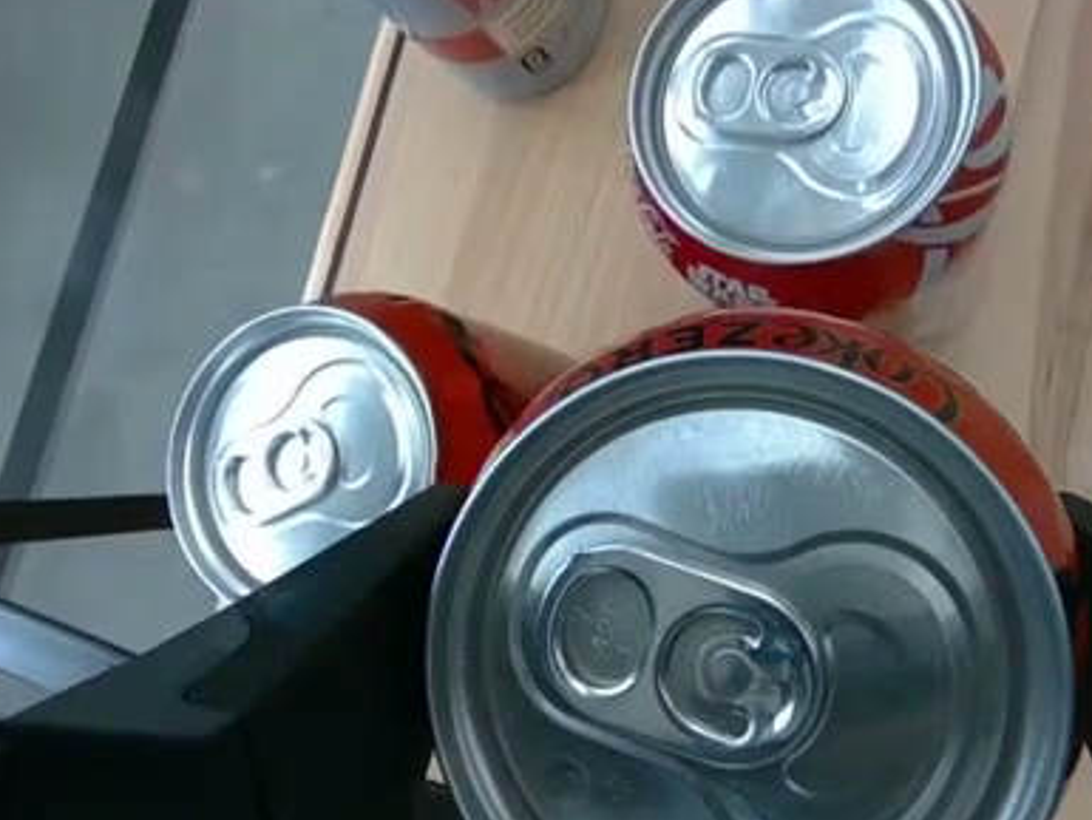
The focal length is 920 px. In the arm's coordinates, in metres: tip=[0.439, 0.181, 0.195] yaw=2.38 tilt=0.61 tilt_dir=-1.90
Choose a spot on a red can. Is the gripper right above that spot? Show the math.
Red can: pixel (761, 617)
Spot straight below the gripper: (751, 528)
Error right in the image ≈ 0.008 m
Error up in the image ≈ -0.008 m
Image right, in the arm's axes = (cos(yaw), sin(yaw)) = (cos(2.38), sin(2.38)) = (-0.724, 0.690)
Image up, in the arm's axes = (-sin(yaw), cos(yaw)) = (-0.690, -0.724)
Move = error right × image right + error up × image up = 0.008 × (-0.724, 0.690) + (-0.008) × (-0.690, -0.724) = (0.000, 0.011) m
Target = tip + move = (0.439, 0.181) + (0.000, 0.011) = (0.439, 0.192) m
Distance to move = √(0.000² + 0.011²) = 0.011 m
Lined up (within 0.02 m)? 0.011 < 0.02, so yes
